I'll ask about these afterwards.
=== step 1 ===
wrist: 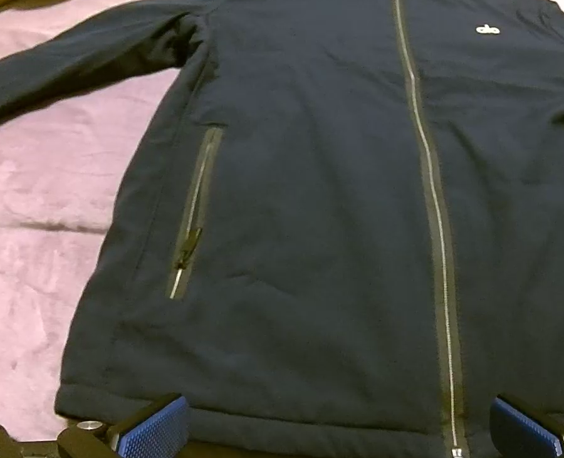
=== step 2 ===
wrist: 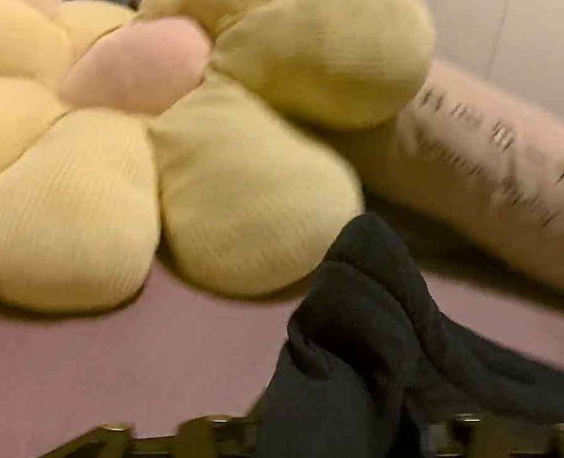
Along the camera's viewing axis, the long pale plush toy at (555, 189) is 34.4 centimeters out.
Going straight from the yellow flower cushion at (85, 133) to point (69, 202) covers 7.6 centimeters.
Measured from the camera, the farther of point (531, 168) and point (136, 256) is point (531, 168).
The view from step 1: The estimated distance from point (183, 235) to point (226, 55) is 22.6 centimeters.
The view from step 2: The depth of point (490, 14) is 157.6 centimeters.
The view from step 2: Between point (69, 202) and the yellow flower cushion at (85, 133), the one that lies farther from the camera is the yellow flower cushion at (85, 133).
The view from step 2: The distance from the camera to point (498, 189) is 35.9 centimeters.
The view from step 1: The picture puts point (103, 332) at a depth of 19.4 centimeters.
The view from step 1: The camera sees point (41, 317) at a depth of 27.9 centimeters.
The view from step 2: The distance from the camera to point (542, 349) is 30.8 centimeters.
